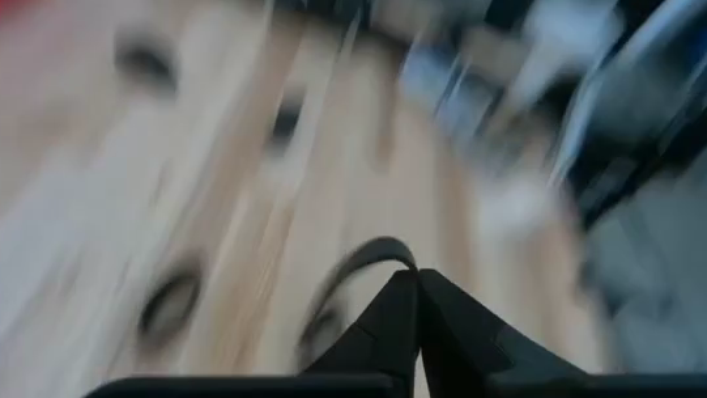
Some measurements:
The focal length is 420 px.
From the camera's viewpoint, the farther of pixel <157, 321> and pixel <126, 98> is pixel <126, 98>.
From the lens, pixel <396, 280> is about 9.7 centimeters away.
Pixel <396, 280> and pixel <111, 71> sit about 38.4 centimeters from each other.
